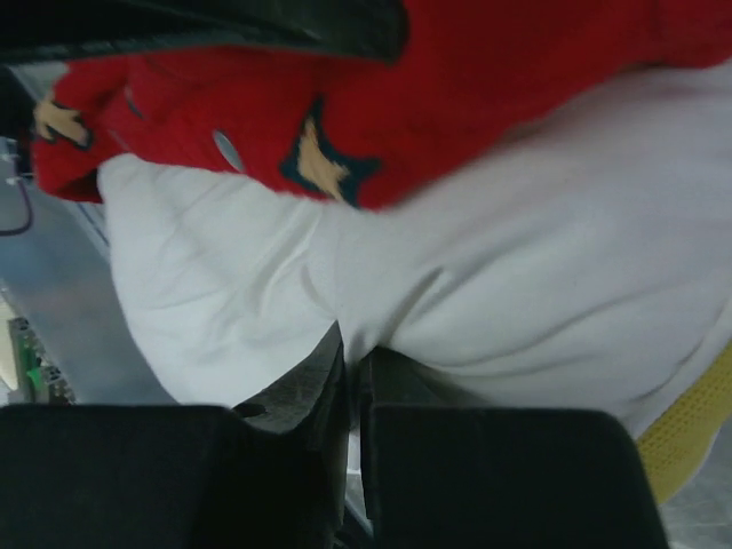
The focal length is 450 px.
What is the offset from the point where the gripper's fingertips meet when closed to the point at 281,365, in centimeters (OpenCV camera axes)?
(-3.1, 1.8, 2.7)

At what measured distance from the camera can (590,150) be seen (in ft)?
0.300

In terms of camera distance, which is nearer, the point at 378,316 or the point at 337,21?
the point at 337,21

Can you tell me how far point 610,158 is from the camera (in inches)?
3.56

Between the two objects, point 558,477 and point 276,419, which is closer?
point 558,477

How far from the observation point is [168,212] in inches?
8.94

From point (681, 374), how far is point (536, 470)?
8.2 centimetres

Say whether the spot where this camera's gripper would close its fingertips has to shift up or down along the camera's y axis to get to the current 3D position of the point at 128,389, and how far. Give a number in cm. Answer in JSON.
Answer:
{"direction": "down", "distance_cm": 13.9}

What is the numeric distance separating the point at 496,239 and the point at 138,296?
0.211 m

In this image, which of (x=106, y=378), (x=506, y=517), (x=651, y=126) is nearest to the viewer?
(x=506, y=517)

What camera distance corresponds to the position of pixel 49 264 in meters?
0.647

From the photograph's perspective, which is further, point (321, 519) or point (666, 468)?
point (666, 468)

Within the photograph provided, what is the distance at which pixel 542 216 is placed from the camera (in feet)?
0.308

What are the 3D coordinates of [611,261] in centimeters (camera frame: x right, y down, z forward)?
(4.8, -0.2, 9.1)

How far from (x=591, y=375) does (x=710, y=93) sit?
0.061 m

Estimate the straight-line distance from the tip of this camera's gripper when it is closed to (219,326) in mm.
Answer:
84

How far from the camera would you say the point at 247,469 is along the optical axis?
0.042m

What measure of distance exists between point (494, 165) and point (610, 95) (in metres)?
0.026

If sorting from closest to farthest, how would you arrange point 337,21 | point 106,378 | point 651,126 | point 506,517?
1. point 506,517
2. point 337,21
3. point 651,126
4. point 106,378

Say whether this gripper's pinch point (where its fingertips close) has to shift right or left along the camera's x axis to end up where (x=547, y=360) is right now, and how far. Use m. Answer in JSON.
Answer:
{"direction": "right", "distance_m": 0.043}

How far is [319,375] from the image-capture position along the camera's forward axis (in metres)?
0.094

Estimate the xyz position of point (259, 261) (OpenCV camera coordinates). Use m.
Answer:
(-0.048, -0.004, 0.187)

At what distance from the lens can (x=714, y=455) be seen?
0.589 feet

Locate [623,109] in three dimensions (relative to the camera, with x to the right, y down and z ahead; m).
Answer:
(0.051, -0.033, 0.090)

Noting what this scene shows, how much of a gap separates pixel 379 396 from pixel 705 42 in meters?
0.087

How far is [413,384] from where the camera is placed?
0.294 ft
